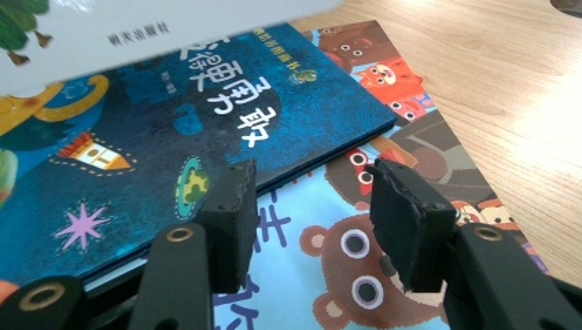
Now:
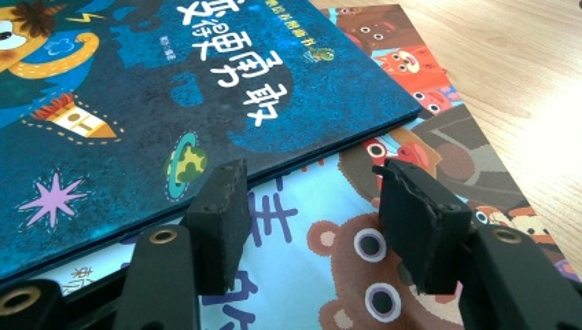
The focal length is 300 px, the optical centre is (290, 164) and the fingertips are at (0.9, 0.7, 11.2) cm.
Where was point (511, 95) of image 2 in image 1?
[486, 95]
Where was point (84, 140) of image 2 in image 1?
[103, 173]
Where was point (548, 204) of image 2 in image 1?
[521, 194]
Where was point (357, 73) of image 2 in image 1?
[338, 90]
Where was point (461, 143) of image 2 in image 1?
[435, 146]
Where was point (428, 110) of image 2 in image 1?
[405, 118]
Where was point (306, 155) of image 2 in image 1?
[295, 169]
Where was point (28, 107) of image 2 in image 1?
[53, 147]
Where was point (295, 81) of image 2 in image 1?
[283, 103]
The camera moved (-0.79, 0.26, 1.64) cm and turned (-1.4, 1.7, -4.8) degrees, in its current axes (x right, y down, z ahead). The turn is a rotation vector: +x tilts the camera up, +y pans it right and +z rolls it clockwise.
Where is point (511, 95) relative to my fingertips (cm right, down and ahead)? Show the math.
In image 1: (486, 95)
Lens distortion: small
Without the rotation = (486, 95) rotated by (1.4, -1.7, 4.8) degrees = (480, 105)
Parallax in x = 480 - 511 = -31 px
Pixels from centre = 480 - 290 = 190 px
Depth = (focal length * move right - pixels from centre * move ahead) / parallax = (300 * (-0.79) - 190 * 1.64) / (-31) = (-237 - 311.6) / (-31) = -548.6 / (-31) = 17.7 cm
Right of the camera: about 13.2 cm
Down from the camera: about -4.1 cm
From the fingertips = (right, down, depth) - fingertips = (13.2, -4.1, 17.7) - (0.9, 0.7, 11.2) = (12.3, -4.8, 6.5) cm
Would the fingertips close on that exact spot? no
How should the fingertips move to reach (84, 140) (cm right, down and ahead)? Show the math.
In image 1: (103, 173)
Lens distortion: small
Without the rotation = (103, 173) rotated by (1.4, -1.7, 4.8) degrees = (91, 149)
Parallax in y = 149 - 140 = 9 px, too small to triangulate
Depth: about 11.9 cm
Right of the camera = (x - centre x) * depth / focal length = (84 - 290) * 11.9 / 300 = -8.2 cm
Down from the camera = (y - centre y) * depth / focal length = (140 - 164) * 11.9 / 300 = -1.0 cm
From the fingertips = (right, down, depth) - fingertips = (-8.2, -1.0, 11.9) - (0.9, 0.7, 11.2) = (-9.1, -1.7, 0.7) cm
Would the fingertips close on that exact spot? no
